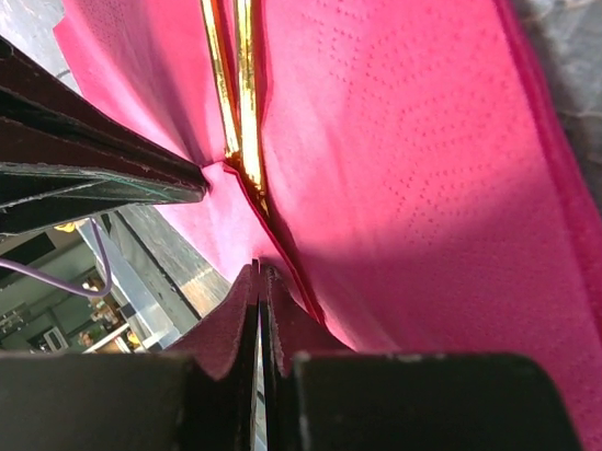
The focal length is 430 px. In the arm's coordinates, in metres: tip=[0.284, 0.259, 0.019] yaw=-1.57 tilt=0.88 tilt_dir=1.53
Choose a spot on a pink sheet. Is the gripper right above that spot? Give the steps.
Pink sheet: pixel (432, 199)
Going straight down, the gripper lands at: (270, 266)
Gap right in the image: about 0.044 m
Gap up in the image: about 0.069 m
Image right, in the arm's axes = (cos(yaw), sin(yaw)) = (cos(-1.57), sin(-1.57)) = (0.001, -1.000)
Image up, in the arm's axes = (-sin(yaw), cos(yaw)) = (1.000, 0.001)
Move = gap right * image right + gap up * image up = 0.044 * (0.001, -1.000) + 0.069 * (1.000, 0.001) = (0.069, -0.044) m
New position = tip + move = (0.284, 0.259) + (0.069, -0.044) = (0.353, 0.215) m
Length of the move = sqrt(0.069^2 + (-0.044)^2) = 0.082 m
Lined up (within 0.02 m)? 0.082 >= 0.02, so no
